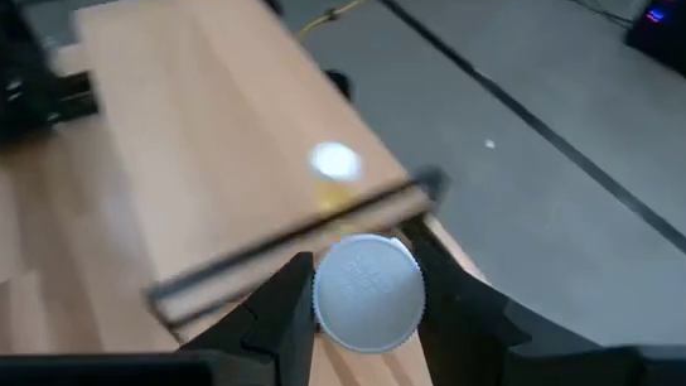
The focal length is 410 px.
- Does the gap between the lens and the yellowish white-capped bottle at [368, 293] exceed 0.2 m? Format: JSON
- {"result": false}
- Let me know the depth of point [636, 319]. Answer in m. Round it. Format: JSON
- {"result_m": 1.29}
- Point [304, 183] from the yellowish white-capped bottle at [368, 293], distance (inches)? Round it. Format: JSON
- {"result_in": 9}
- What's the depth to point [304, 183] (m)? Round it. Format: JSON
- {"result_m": 0.31}
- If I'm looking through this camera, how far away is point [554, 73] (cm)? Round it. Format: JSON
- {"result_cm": 208}
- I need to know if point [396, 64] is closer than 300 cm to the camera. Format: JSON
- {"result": true}
